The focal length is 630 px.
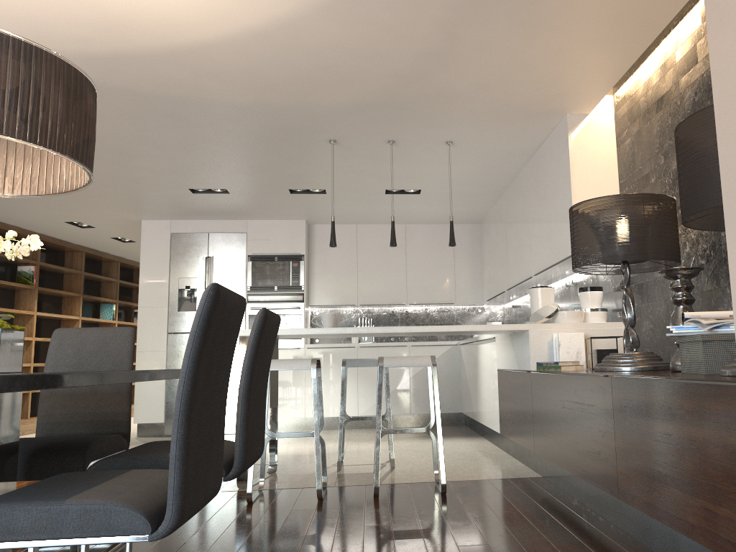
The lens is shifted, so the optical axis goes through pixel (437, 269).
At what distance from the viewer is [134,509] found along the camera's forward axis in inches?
54.0

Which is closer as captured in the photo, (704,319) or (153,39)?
(704,319)

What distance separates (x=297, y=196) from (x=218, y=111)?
227cm

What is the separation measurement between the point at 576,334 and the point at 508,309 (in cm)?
386

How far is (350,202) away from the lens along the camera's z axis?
271 inches

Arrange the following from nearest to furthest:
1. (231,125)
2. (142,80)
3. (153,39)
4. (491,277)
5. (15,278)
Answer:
1. (153,39)
2. (142,80)
3. (231,125)
4. (491,277)
5. (15,278)

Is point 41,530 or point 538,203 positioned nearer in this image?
point 41,530

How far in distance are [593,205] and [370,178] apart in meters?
3.02

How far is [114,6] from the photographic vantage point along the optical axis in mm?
3051

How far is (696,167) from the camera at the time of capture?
2.24 meters

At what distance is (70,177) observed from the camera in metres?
2.16

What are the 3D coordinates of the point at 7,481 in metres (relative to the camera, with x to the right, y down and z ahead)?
(-1.50, 0.74, 2.20)

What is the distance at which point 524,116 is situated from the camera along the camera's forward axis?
458 cm

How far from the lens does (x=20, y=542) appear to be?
1340 mm

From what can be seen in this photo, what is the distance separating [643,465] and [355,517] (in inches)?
58.0

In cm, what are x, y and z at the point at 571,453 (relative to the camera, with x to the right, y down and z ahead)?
(72, 99, 340)

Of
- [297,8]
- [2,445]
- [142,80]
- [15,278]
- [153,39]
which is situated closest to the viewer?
[2,445]

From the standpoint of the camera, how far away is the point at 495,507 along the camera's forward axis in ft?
10.9

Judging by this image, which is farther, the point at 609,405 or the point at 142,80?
the point at 142,80

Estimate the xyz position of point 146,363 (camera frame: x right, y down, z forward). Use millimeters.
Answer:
(-3328, 1072, 7239)

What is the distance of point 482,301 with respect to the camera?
800 cm

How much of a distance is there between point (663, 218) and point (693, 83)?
2.54 feet

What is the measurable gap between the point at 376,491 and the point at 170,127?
9.78 ft
